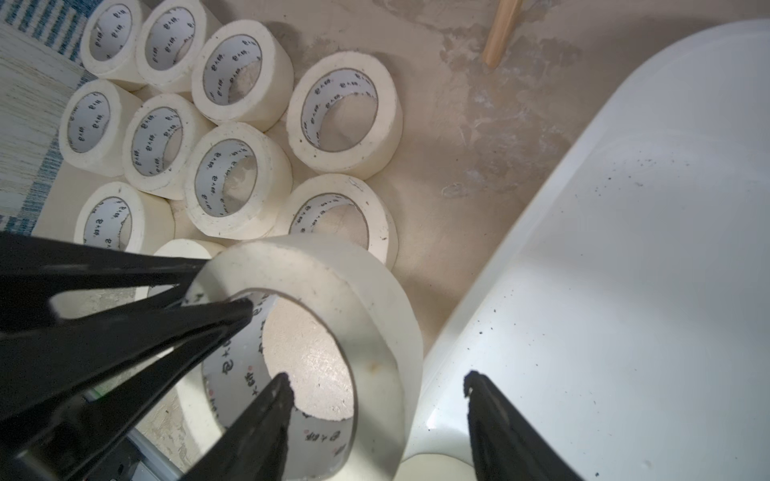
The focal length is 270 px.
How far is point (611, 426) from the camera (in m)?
0.21
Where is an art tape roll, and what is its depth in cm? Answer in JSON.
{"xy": [100, 109], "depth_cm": 38.7}
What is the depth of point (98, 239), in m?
0.35
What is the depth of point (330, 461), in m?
0.11
